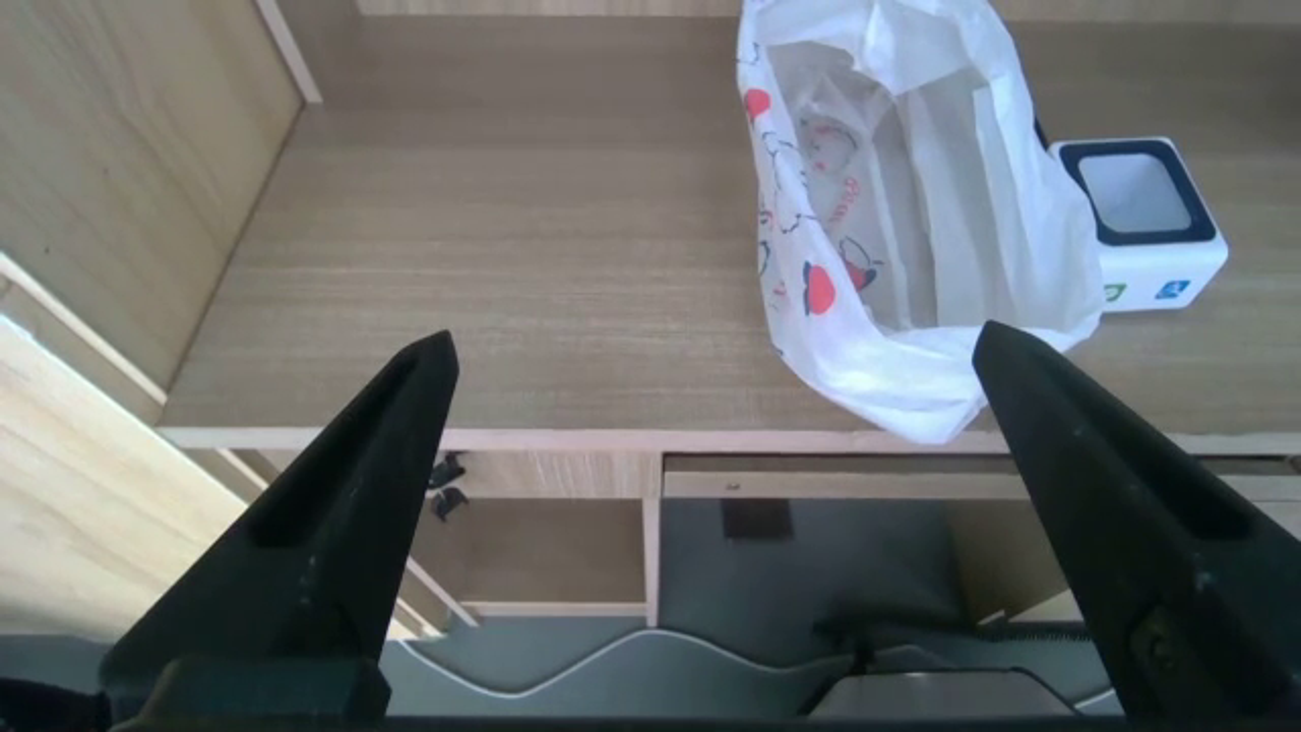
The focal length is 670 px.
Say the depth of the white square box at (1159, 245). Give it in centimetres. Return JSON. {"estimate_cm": 44.4}
